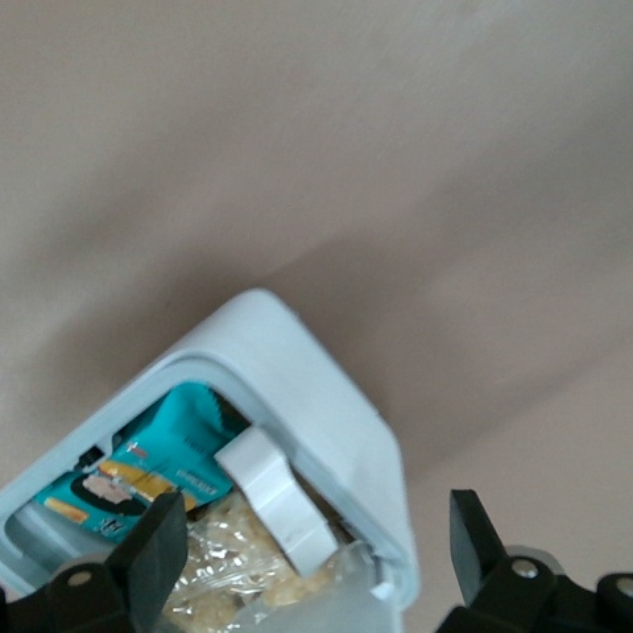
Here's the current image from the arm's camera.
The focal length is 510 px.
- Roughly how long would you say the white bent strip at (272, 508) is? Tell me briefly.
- The physical length of the white bent strip at (272, 508) comes to roughly 5.7 cm.
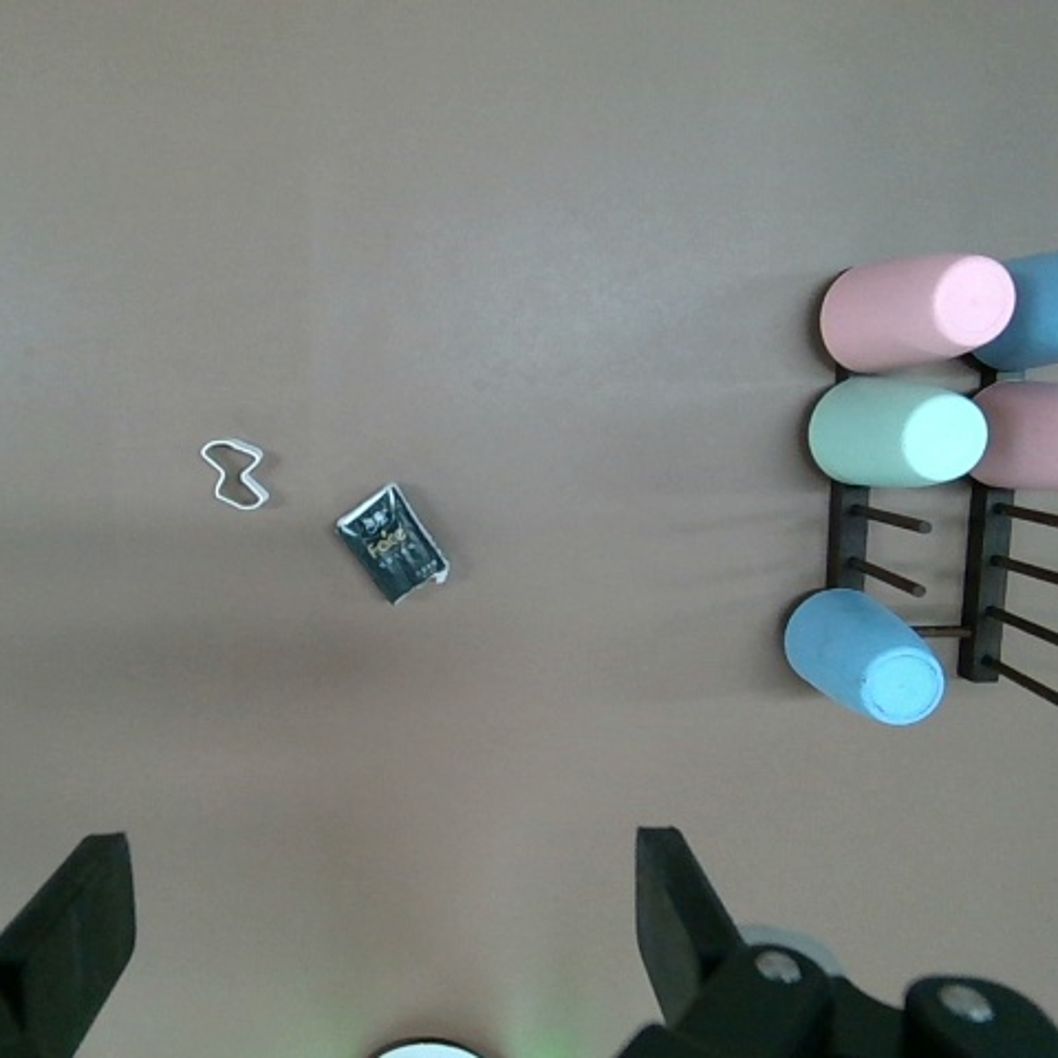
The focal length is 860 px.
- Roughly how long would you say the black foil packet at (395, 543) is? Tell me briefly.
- The physical length of the black foil packet at (395, 543) comes to roughly 7.6 cm.
